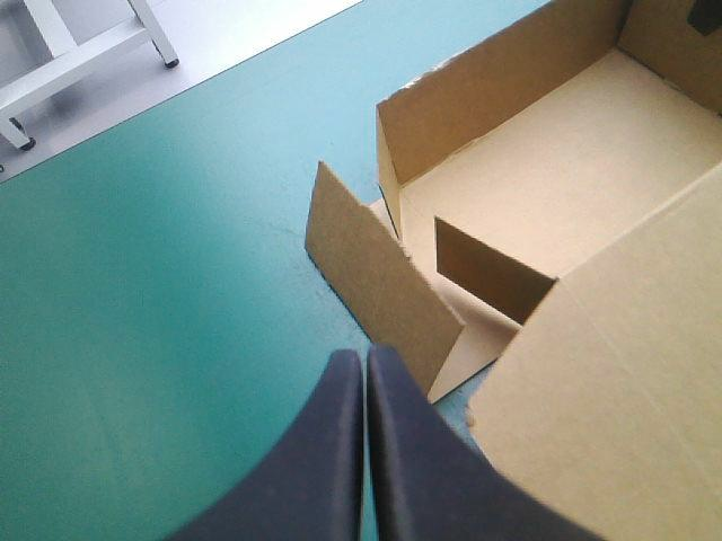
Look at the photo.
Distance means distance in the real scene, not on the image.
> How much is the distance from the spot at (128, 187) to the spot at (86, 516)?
12.0 in
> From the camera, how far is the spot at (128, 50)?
63.4 in
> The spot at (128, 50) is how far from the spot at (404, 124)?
56.0 in
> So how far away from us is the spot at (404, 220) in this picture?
19.3 in
